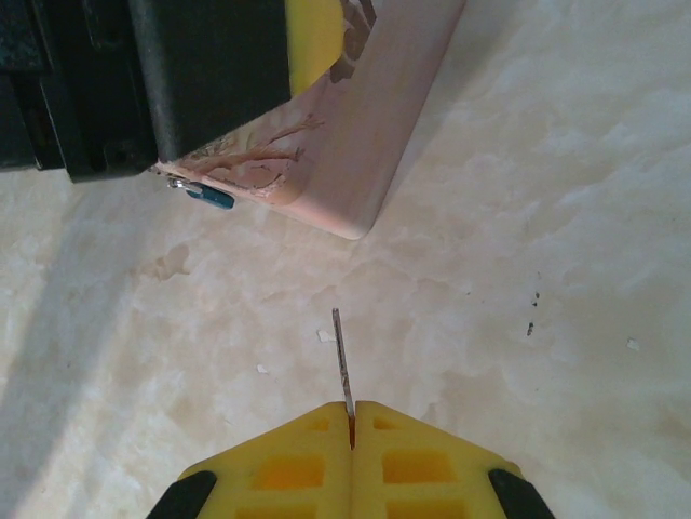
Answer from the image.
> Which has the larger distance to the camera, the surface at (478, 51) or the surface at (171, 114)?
the surface at (478, 51)
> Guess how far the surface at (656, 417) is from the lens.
about 16.7 centimetres
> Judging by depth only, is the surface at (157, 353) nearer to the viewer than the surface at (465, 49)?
no
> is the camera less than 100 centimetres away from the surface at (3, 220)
yes
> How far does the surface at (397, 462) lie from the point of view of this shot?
about 7.2 centimetres
